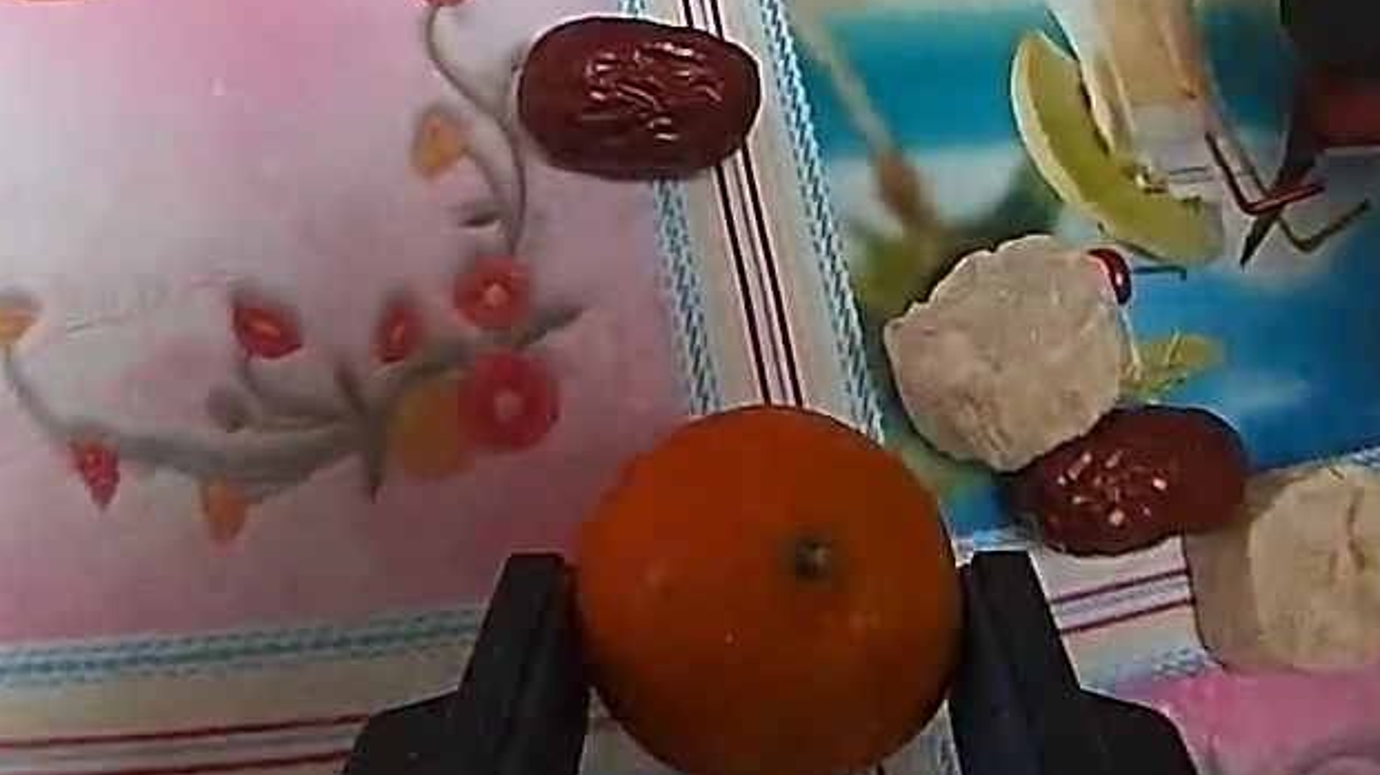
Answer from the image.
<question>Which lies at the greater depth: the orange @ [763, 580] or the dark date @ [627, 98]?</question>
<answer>The dark date</answer>
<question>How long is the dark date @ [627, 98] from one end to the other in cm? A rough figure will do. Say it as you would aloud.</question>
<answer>Three centimetres</answer>
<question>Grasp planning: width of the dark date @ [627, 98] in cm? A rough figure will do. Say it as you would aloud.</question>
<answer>Two centimetres</answer>
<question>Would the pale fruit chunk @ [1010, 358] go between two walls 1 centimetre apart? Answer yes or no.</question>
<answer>No</answer>
